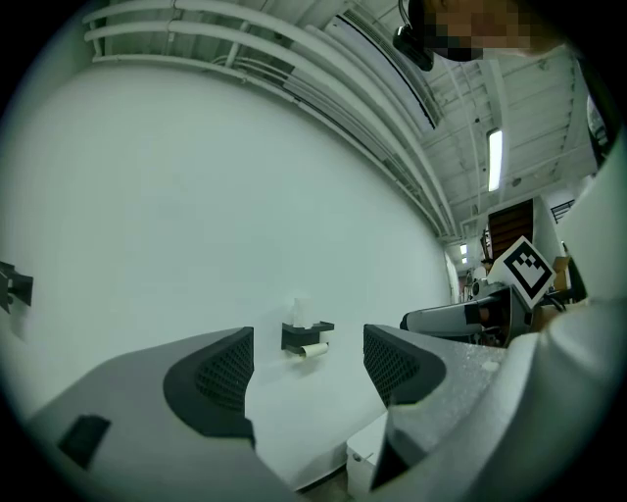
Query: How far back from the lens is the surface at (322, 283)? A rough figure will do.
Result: About 0.67 meters.
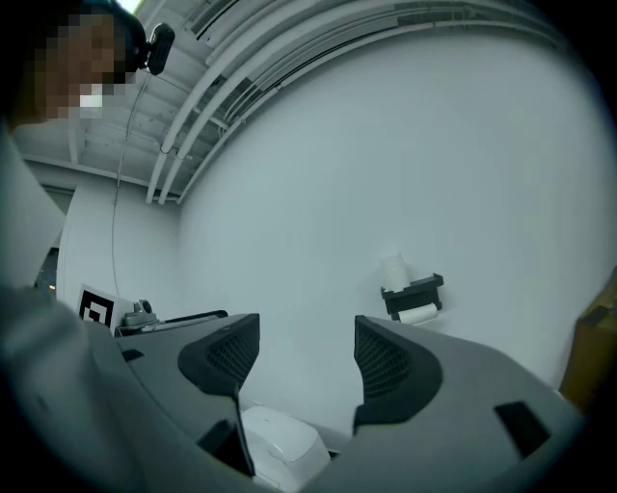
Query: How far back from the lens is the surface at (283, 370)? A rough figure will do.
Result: About 0.61 meters.
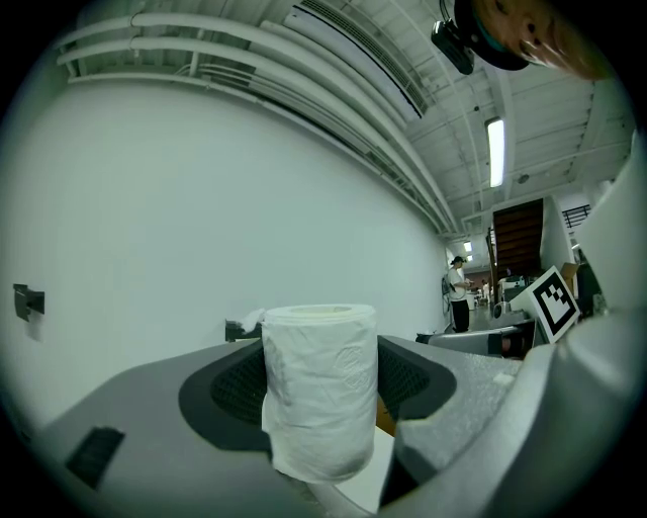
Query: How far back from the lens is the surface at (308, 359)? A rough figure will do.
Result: About 0.07 meters.
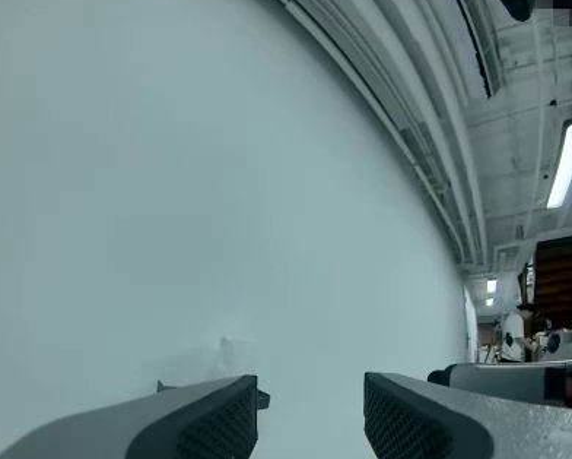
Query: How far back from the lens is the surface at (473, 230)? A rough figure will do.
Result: About 2.41 meters.
